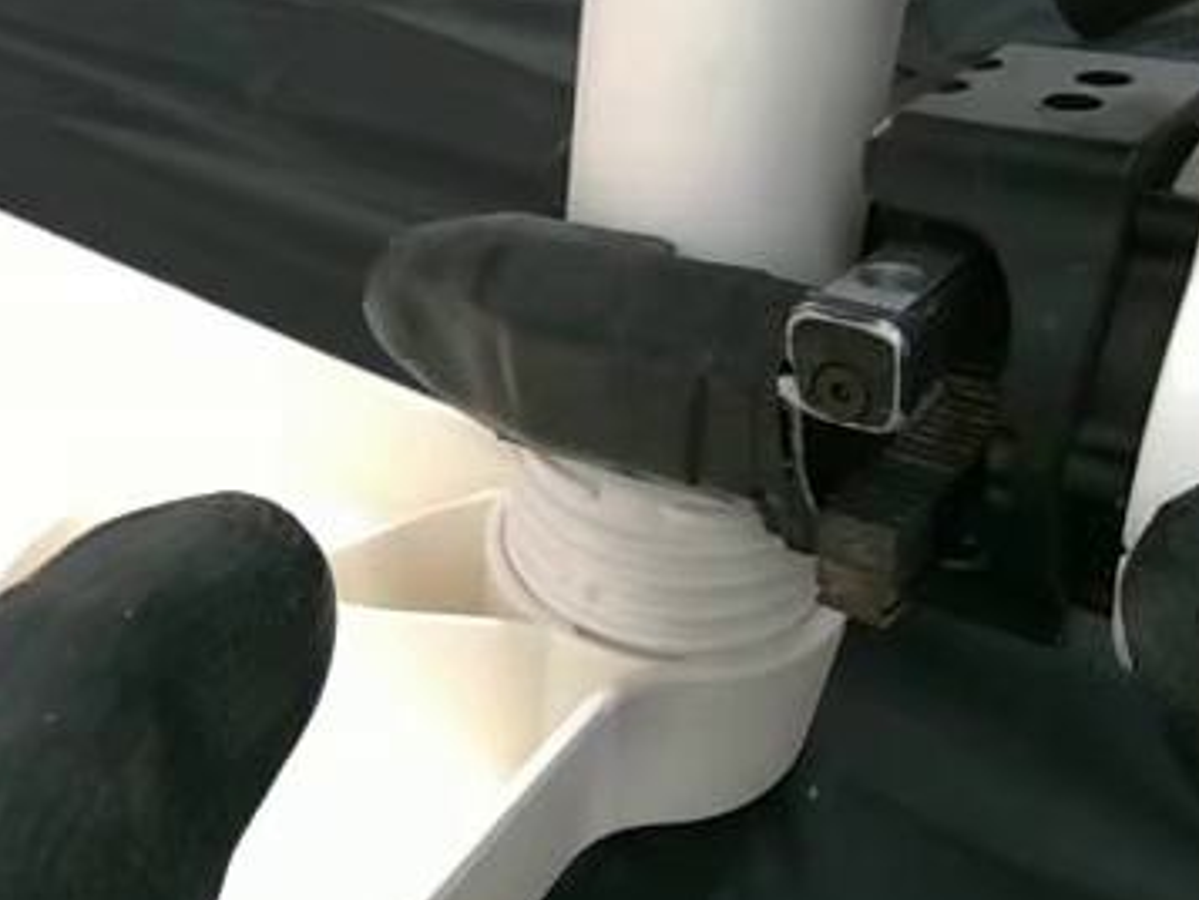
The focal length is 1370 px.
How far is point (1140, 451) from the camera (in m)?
0.118
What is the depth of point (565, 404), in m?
0.140
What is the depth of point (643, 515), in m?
0.156
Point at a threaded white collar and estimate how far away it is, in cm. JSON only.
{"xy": [656, 596], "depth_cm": 16.3}
